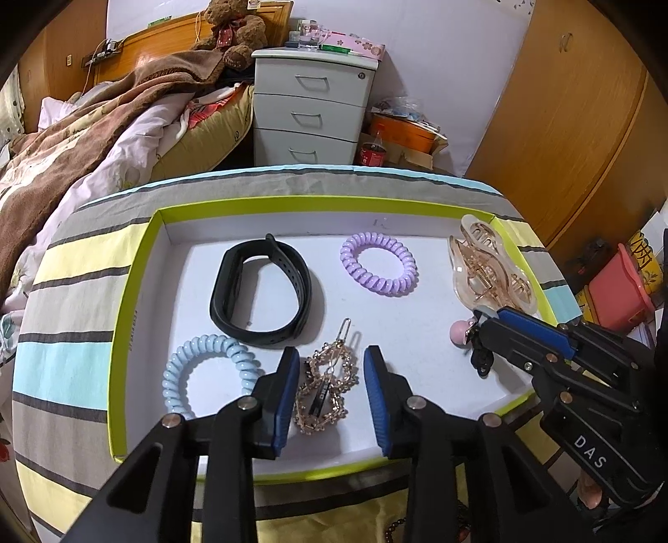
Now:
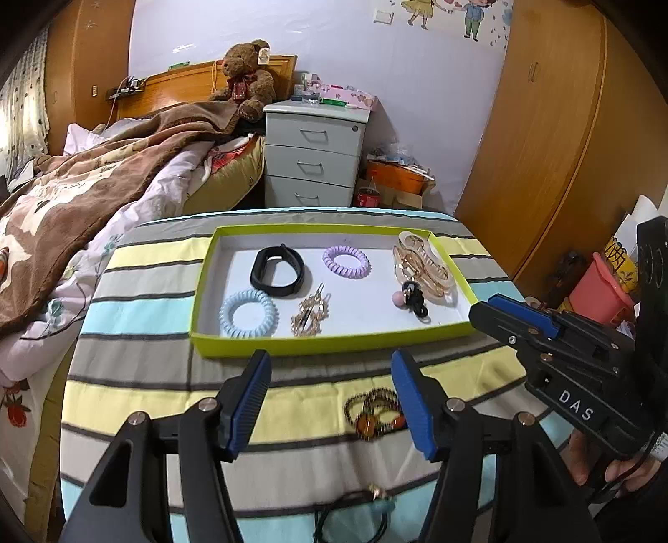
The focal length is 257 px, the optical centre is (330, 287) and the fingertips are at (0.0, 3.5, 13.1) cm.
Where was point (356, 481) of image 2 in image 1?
out of view
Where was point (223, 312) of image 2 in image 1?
[170, 376]
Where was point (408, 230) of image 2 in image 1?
[470, 212]
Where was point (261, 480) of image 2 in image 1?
out of view
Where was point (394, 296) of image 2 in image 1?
[454, 329]
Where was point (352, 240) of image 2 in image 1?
[386, 223]
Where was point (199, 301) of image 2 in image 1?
[123, 352]
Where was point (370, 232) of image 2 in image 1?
[414, 211]
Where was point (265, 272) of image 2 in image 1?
[239, 291]
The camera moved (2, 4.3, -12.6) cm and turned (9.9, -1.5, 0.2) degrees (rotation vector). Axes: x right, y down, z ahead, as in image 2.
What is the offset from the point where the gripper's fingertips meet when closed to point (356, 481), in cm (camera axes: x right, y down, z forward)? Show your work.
Match in image 1: out of view, so can't triangulate
Estimated depth ≈ 14.6 cm
Right of the camera ≈ 1.9 cm
Down from the camera ≈ 13.9 cm
From the fingertips = (right, down, depth) - fingertips = (1.9, 13.9, 14.6) - (0.0, 3.5, 13.1) = (1.9, 10.4, 1.5) cm
Between the fingers? no
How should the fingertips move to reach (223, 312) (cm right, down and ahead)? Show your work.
Match in image 1: (170, 376)
Lens distortion: too large to triangulate
Estimated depth ≈ 22.1 cm
Right of the camera ≈ -9.8 cm
Down from the camera ≈ 2.3 cm
From the fingertips = (right, down, depth) - fingertips = (-9.8, 2.3, 22.1) - (0.0, 3.5, 13.1) = (-9.8, -1.2, 9.0) cm
Between the fingers? no
